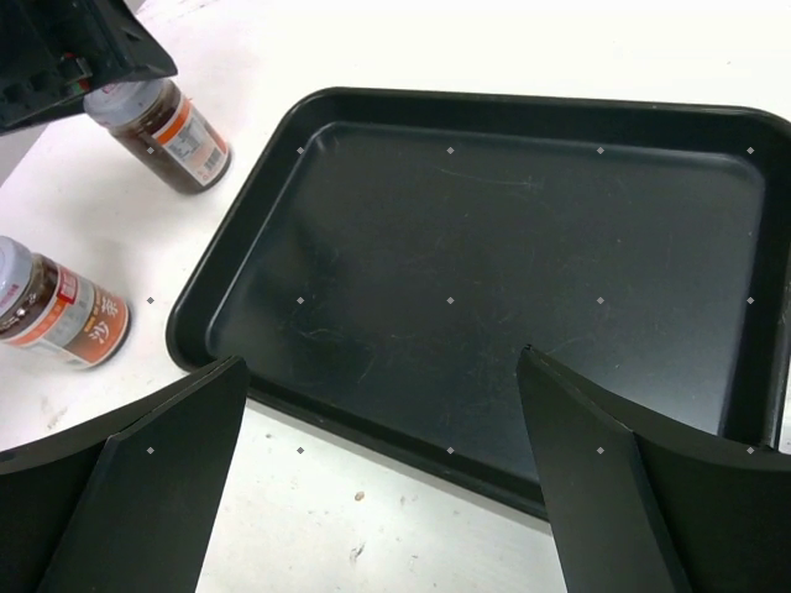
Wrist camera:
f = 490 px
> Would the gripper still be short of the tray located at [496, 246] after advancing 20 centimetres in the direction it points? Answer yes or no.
no
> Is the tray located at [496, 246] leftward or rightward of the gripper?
right
